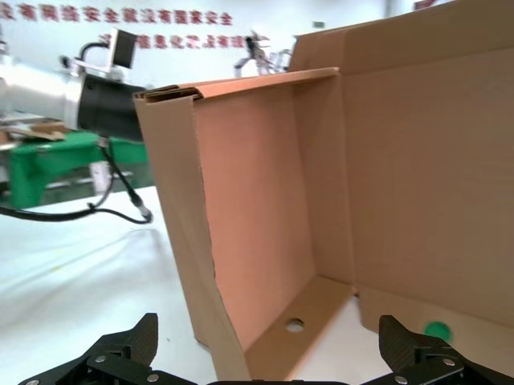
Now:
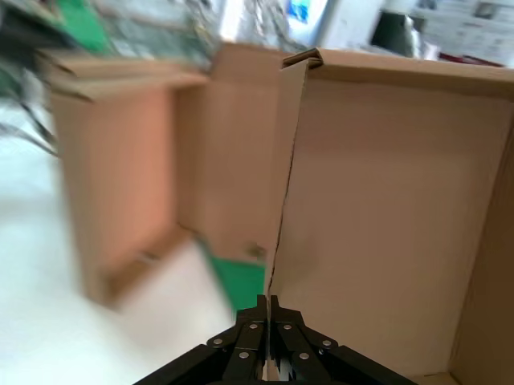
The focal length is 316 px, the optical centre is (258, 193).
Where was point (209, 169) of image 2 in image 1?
[331, 175]
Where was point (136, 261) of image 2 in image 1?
[278, 305]
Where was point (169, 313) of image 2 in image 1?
[348, 357]
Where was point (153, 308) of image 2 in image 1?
[326, 355]
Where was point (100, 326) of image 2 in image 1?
out of view
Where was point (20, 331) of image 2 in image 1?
out of view
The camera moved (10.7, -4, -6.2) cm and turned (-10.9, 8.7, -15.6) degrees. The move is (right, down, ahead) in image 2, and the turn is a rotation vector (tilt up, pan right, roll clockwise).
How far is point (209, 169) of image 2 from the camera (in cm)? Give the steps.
Match in image 1: (331, 175)
Lens distortion: small
Corrected for the turn = (331, 175) rotated by (10.9, -8.7, 15.6) degrees = (294, 129)
Parallax in x = 294 - 209 = 85 px
Pixels from centre = 294 - 258 = 36 px
Depth = (focal length * move right - pixels from centre * move ahead) / parallax = (316 * 10.7 - 36 * (-6.2)) / 85 = (3381.2 - (-223.2)) / 85 = 3604.4 / 85 = 42.4 cm
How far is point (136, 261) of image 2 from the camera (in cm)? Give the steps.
Match in image 1: (278, 305)
Lens distortion: small
Corrected for the turn = (278, 305) rotated by (10.9, -8.7, 15.6) degrees = (209, 237)
Parallax in x = 209 - 136 = 73 px
Pixels from centre = 209 - 258 = -49 px
Depth = (focal length * move right - pixels from centre * move ahead) / parallax = (316 * 10.7 - (-49) * (-6.2)) / 73 = (3381.2 - 303.8) / 73 = 3077.4 / 73 = 42.2 cm
